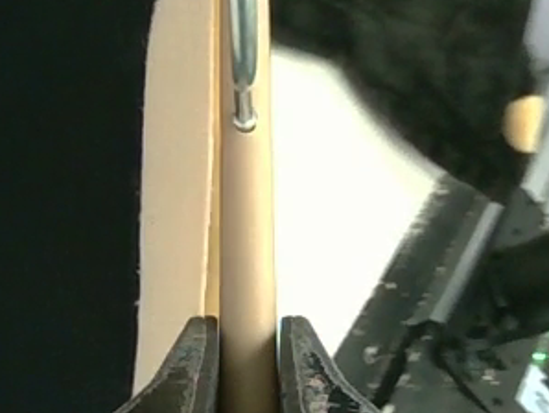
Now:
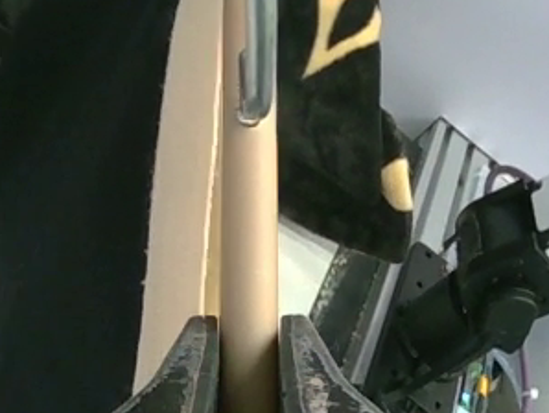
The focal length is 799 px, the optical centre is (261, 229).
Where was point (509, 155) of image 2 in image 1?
out of view
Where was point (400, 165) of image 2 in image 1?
[531, 102]
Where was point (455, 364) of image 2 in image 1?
out of view
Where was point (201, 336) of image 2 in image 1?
on the gripper
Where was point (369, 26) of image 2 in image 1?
out of view
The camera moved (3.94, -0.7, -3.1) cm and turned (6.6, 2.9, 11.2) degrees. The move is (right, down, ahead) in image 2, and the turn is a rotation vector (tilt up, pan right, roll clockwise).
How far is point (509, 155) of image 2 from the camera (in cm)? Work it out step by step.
In image 1: out of view, so can't triangulate
Depth by eye ≈ 84.6 cm
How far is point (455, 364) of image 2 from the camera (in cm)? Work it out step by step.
In image 1: out of view, so can't triangulate
Depth by eye ≈ 56.4 cm
